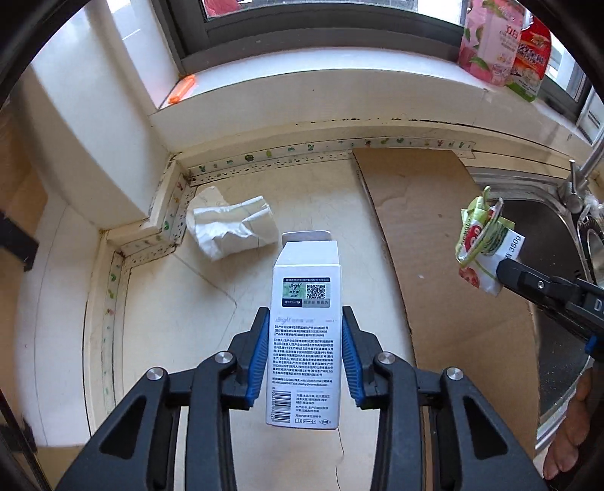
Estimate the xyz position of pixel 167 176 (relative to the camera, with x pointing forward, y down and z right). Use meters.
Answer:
(0.242, -0.098, -0.165)

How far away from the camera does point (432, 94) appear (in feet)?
0.682

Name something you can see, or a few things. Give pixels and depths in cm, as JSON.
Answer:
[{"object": "white box", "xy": [305, 329], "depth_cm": 10.6}]

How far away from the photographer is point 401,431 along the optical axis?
0.044 metres

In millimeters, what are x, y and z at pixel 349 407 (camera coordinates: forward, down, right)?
(160, 125, 40)

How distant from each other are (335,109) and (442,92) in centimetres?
15.1

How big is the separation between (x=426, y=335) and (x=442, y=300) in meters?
0.036

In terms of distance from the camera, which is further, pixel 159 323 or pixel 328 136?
pixel 328 136

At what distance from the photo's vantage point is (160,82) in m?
0.189

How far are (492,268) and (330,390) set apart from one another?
0.431 ft

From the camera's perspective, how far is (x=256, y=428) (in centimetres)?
15.8

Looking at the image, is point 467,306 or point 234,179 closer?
point 467,306

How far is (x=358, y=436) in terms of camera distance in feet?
0.483

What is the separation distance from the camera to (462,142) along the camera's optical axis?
0.856 feet

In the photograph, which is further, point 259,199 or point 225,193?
point 225,193

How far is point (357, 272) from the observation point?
8.27 inches

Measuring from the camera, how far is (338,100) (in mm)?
224

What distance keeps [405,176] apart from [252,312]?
0.224m
